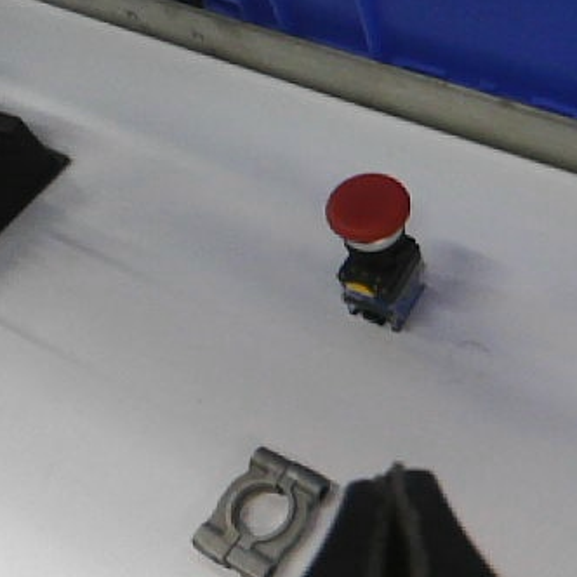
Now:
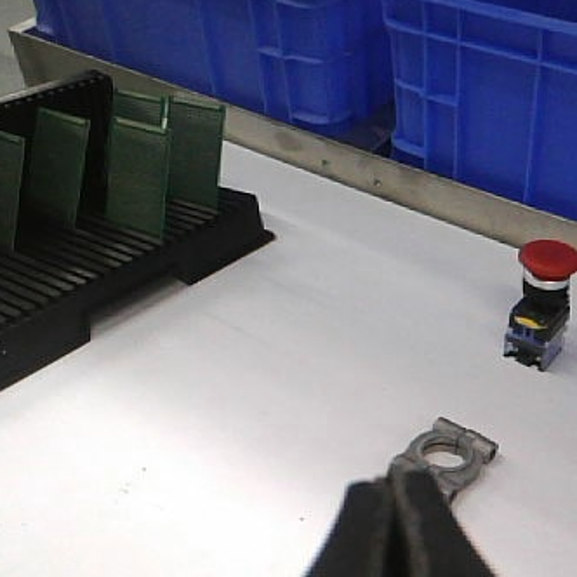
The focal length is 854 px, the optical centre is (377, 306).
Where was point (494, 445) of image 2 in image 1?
[324, 481]
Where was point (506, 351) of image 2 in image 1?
[349, 309]
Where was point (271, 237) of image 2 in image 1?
[65, 161]
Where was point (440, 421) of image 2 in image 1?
[259, 454]
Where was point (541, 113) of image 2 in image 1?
out of view
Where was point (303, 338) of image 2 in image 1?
[101, 330]
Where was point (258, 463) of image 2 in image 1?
[42, 552]
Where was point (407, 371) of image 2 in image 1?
[228, 362]
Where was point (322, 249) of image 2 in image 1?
[128, 168]
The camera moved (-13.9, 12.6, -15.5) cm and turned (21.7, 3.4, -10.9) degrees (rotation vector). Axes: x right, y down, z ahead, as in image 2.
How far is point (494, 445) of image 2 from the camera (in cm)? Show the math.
In image 1: (324, 481)
Lens distortion: small
Corrected for the turn = (324, 481) rotated by (-21.7, -3.4, 10.9) degrees = (187, 845)
Parallax in y = 845 − 445 = 400 px
Pixels from centre = 845 − 306 = 539 px
Depth = (focal length × move down − pixels from centre × move ahead) ÷ parallax = (854 × 12.6 − 539 × (-15.5)) ÷ 400 = (10760.4 − (-8354.5)) ÷ 400 = 19114.9 ÷ 400 = 47.8 cm
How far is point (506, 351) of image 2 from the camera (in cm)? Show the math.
In image 1: (349, 309)
Lens distortion: small
Corrected for the turn = (349, 309) rotated by (-21.7, -3.4, 10.9) degrees = (261, 637)
Parallax in y = 637 − 351 = 286 px
Pixels from centre = 637 − 306 = 331 px
Depth = (focal length × move down − pixels from centre × move ahead) ÷ parallax = (854 × 12.6 − 331 × (-15.5)) ÷ 286 = (10760.4 − (-5130.5)) ÷ 286 = 15890.9 ÷ 286 = 55.6 cm
